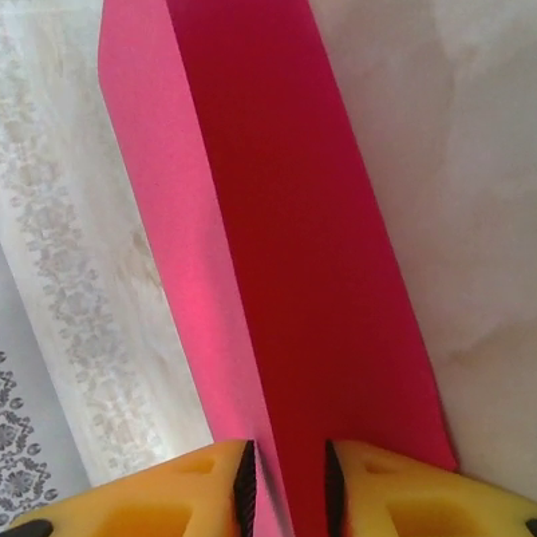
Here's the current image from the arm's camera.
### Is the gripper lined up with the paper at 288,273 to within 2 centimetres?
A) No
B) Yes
A)

